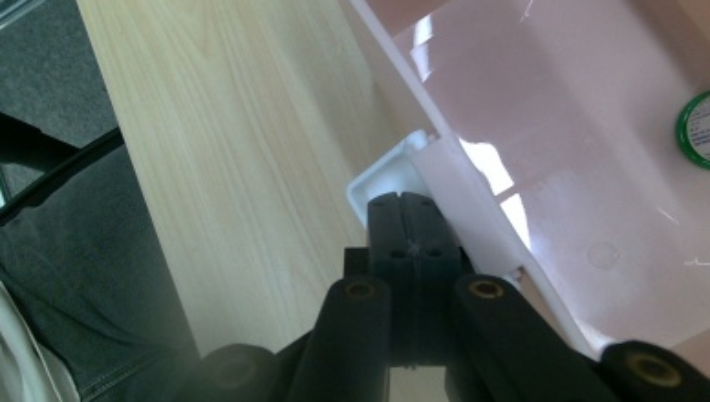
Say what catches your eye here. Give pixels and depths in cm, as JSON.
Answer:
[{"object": "box", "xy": [564, 148], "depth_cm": 19.8}]

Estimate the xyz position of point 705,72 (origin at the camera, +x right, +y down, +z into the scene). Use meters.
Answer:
(0.169, -0.062, 0.186)

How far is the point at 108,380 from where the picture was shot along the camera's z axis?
0.320m

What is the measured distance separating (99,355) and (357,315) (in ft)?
1.137

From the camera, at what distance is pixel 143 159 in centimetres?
24.9

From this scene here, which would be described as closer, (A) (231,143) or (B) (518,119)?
(B) (518,119)

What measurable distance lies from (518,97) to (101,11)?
10.55 inches

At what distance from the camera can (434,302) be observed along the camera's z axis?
0.273 ft

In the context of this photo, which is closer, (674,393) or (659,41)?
(674,393)

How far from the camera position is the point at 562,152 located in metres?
0.198

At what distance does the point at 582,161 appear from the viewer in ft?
0.642

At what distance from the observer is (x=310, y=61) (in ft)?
0.758

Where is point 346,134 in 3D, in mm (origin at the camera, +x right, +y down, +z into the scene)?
(-4, -37, 224)

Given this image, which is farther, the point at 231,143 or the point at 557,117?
the point at 231,143

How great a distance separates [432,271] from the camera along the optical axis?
0.083 meters

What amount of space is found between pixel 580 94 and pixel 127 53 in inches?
10.63

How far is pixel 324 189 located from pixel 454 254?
146 millimetres

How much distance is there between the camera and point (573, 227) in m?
0.195
